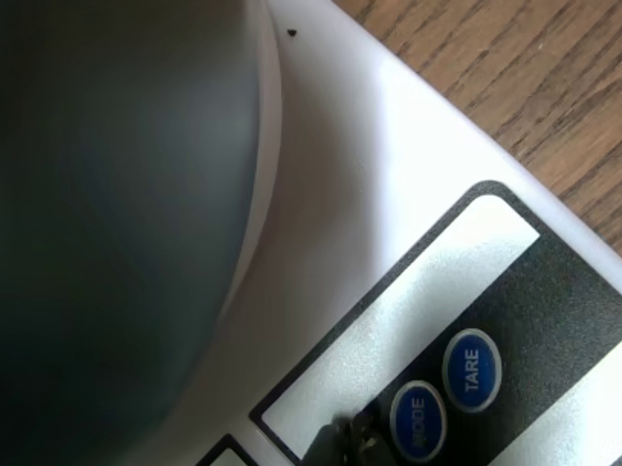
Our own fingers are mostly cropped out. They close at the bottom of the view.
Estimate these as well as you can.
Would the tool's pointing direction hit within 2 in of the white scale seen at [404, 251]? Yes.
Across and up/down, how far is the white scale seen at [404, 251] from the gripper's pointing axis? Right: 0.4 in, up: 1.3 in.
